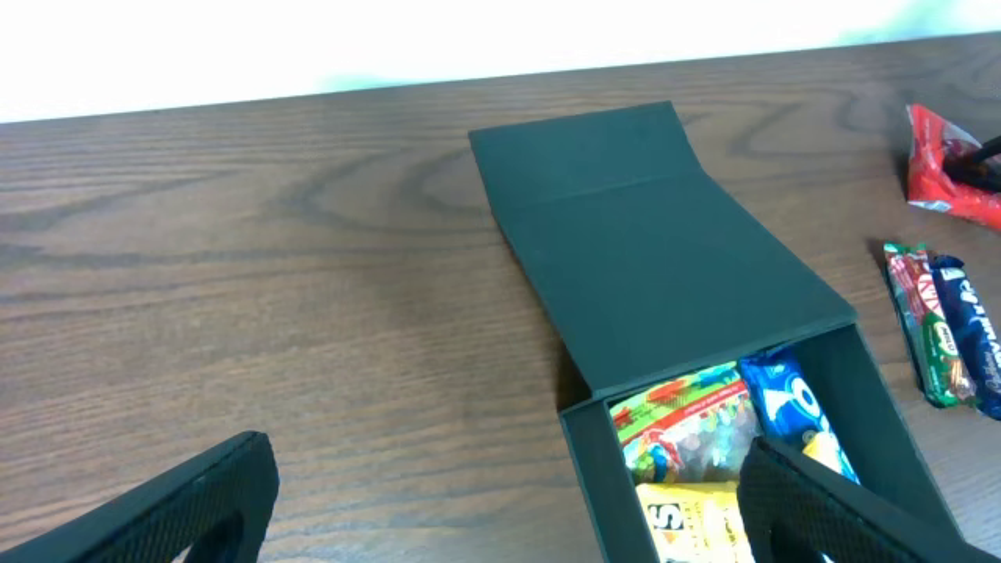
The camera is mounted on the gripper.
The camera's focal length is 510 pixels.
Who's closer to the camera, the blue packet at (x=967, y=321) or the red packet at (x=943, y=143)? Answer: blue packet
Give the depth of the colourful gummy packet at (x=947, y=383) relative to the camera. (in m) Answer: 0.402
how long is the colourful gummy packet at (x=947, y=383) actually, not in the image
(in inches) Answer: 5.3
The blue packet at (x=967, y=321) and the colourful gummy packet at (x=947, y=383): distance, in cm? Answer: 6.2
